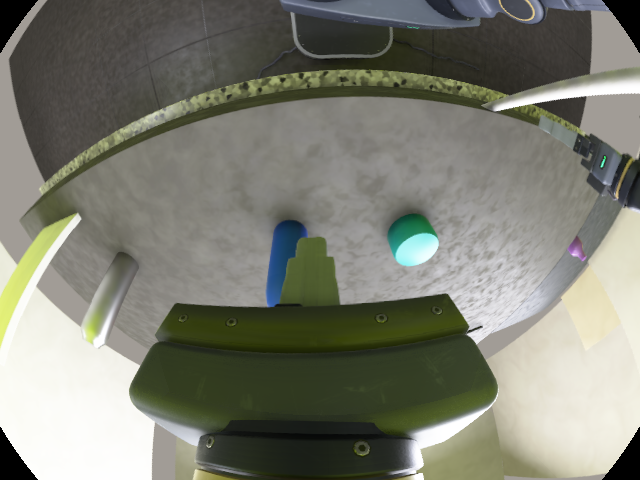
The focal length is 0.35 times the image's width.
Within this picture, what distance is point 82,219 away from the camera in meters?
0.370

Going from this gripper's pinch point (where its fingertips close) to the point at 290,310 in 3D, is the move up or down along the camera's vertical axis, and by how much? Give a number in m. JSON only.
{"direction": "down", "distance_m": 0.018}

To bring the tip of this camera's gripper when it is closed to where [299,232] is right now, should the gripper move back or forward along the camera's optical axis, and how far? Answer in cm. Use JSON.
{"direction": "forward", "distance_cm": 24.8}

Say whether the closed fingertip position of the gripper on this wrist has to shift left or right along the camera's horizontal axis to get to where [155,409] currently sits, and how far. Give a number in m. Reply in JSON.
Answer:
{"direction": "left", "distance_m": 0.039}

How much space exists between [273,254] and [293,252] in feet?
0.119

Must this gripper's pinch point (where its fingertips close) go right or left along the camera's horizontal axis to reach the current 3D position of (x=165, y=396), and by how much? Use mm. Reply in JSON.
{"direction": "left", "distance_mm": 36}

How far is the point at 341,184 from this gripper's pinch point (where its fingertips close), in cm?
24.8

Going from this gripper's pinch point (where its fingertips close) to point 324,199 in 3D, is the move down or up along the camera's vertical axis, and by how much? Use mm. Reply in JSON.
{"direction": "up", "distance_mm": 81}

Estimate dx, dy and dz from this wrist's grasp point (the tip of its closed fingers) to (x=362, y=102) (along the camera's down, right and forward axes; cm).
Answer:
(-21.1, 6.9, 12.1)

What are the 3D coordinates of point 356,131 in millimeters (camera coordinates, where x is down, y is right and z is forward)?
(-169, 57, 317)

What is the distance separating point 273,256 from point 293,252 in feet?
0.116

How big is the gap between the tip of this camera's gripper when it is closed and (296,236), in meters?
0.239

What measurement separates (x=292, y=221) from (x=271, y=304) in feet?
0.567

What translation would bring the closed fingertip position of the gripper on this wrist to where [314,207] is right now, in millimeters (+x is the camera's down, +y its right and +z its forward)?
(-68, -5, 252)

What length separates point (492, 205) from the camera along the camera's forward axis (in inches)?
16.74

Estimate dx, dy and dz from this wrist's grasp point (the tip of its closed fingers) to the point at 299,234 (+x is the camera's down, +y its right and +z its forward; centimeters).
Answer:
(-1.7, -3.2, 24.4)

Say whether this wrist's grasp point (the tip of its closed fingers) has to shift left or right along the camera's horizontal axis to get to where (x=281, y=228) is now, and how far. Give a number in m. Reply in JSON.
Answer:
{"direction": "left", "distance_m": 0.067}

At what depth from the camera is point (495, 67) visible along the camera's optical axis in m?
0.888

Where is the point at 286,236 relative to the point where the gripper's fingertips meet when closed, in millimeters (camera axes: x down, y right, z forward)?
(-13, -54, 231)

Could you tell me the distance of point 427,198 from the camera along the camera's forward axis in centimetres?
41.0
